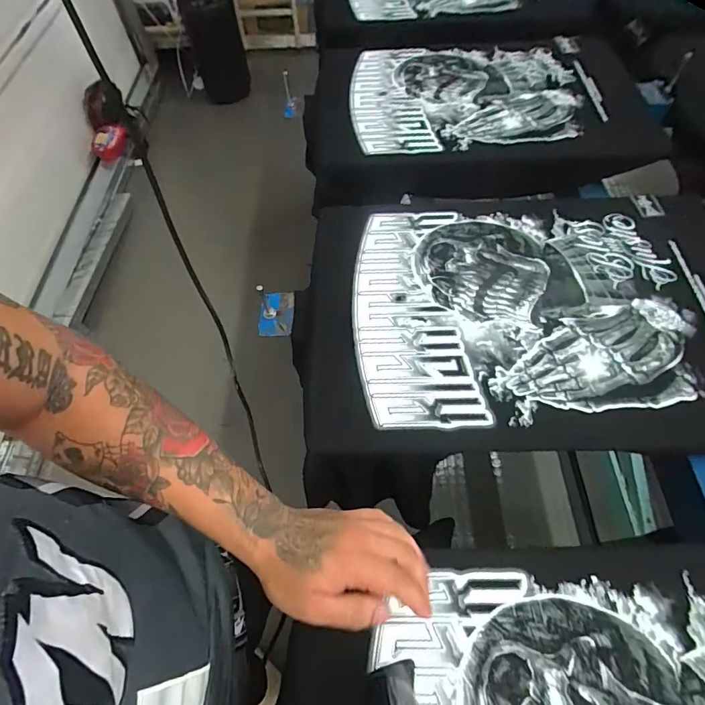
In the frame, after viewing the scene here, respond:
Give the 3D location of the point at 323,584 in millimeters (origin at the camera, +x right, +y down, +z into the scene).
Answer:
(-23, 179, 330)

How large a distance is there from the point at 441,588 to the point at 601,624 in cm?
14.5

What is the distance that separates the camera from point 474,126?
2.622 ft

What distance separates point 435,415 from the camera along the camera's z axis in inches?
19.76

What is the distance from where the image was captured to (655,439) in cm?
48.6

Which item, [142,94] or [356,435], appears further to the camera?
[142,94]

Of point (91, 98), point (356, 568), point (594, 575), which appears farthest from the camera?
point (91, 98)

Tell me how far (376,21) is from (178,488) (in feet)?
3.876

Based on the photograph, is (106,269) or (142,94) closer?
(106,269)

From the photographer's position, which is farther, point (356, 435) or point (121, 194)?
point (121, 194)

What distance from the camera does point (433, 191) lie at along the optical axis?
0.840 metres

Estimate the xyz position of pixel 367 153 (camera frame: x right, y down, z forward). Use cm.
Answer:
(2.7, -36.0, 77.5)

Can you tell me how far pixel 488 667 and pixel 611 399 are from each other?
1.028 feet

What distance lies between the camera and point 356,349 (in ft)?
1.805

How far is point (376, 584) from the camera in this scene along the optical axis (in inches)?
13.53

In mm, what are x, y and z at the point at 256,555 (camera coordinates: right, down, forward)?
(-80, 168, 354)

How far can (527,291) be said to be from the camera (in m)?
0.588

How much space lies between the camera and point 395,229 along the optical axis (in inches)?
25.89

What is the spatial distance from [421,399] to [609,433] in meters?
0.216

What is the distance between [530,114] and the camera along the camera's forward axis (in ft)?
2.634

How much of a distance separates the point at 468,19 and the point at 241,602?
4.185 feet

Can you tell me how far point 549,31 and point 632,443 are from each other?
3.750ft

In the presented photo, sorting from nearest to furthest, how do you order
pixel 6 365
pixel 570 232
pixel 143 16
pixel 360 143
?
pixel 6 365 < pixel 570 232 < pixel 360 143 < pixel 143 16
